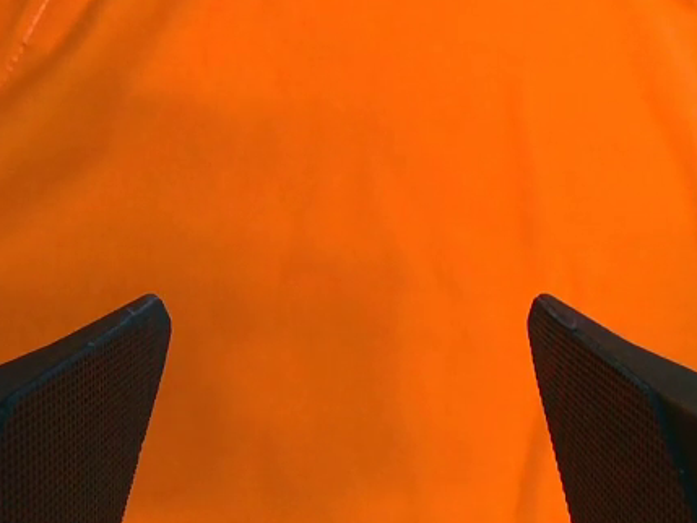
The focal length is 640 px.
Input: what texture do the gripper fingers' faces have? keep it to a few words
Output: fine grid of small dots
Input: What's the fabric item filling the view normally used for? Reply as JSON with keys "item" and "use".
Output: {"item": "orange fabric, possibly a shirt", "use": "probably worn as clothing"}
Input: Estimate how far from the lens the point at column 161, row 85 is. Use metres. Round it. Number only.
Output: 0.23
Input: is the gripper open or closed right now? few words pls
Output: open, jaws apart
